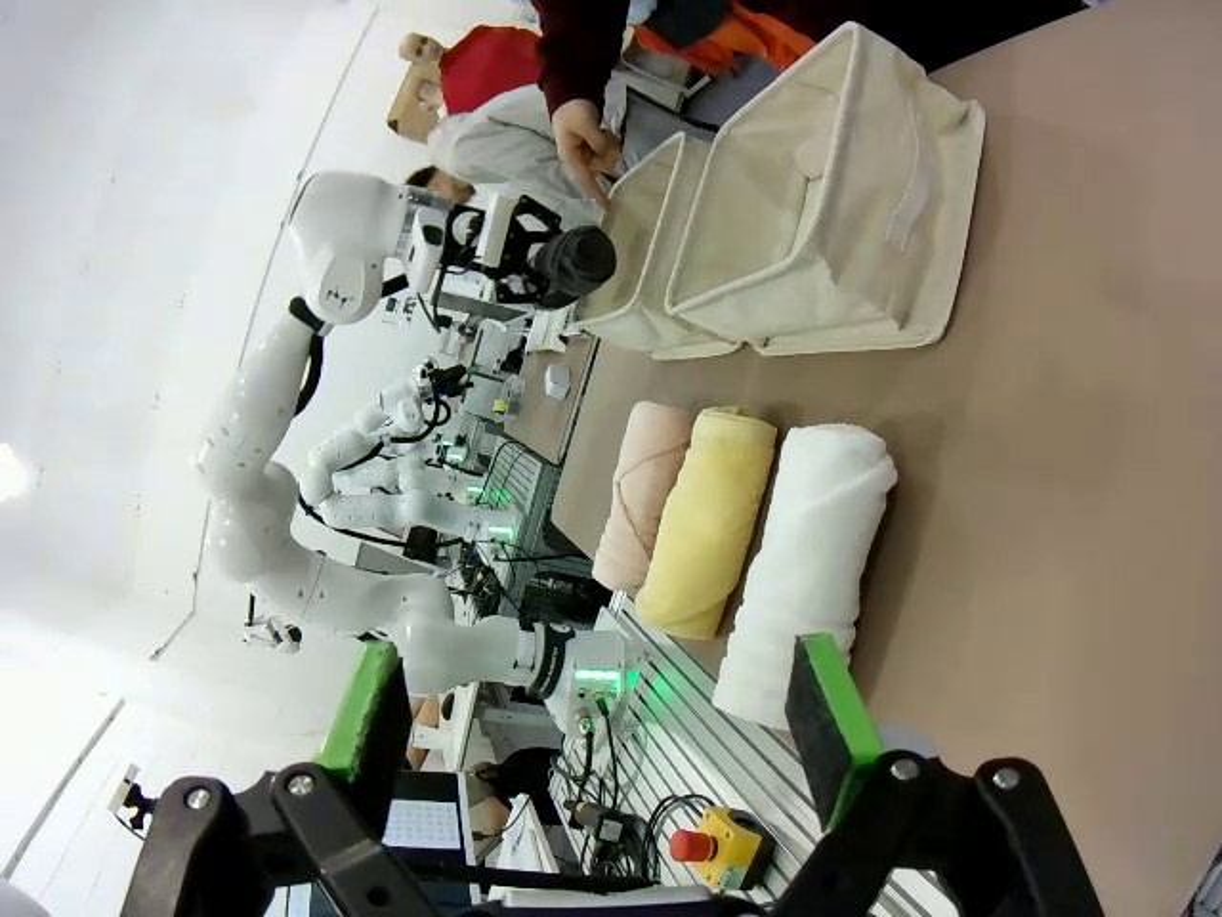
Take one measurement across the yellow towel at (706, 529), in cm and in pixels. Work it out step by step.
Physical size ≈ 21.1 cm
Edges: (674, 634), (742, 414)
Size in the image = √((742 - 674)² + (634 - 414)²) = 230 px
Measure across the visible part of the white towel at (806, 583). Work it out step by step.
Physical size ≈ 20.9 cm
Edges: (767, 725), (850, 427)
Size in the image = √((850 - 767)² + (725 - 427)²) = 309 px
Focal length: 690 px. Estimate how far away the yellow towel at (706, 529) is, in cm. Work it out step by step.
Distance from the camera = focal length · physical size / size in the image = 690 · 21.1 / 230 = 63.3 cm
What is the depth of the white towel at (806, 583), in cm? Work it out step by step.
Distance from the camera = focal length · physical size / size in the image = 690 · 20.9 / 309 = 46.7 cm
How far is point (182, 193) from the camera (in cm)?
375.1
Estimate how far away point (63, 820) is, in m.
2.171
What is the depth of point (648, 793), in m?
0.953
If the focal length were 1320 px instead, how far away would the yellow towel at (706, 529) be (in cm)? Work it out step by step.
Distance from the camera = focal length · physical size / size in the image = 1320 · 21.1 / 230 = 121.1 cm
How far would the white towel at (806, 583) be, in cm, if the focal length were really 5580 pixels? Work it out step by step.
Distance from the camera = focal length · physical size / size in the image = 5580 · 20.9 / 309 = 377.4 cm
